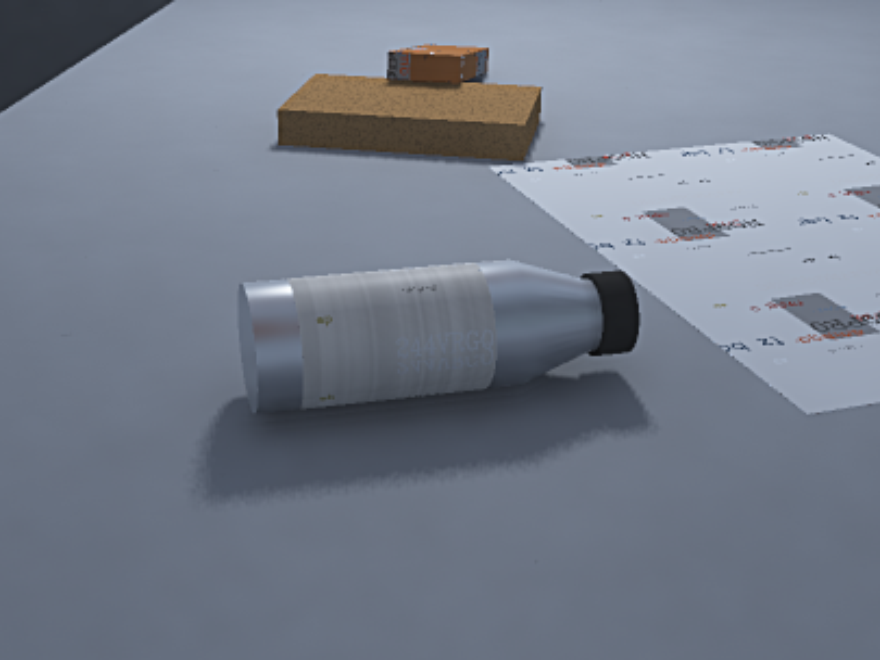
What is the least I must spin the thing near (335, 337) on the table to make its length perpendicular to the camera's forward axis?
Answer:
16 deg
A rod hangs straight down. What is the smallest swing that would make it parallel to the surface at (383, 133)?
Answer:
0 deg
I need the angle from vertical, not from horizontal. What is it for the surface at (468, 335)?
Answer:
17 deg
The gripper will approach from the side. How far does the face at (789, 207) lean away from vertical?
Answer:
90 deg
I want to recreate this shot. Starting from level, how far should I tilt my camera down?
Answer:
24 deg
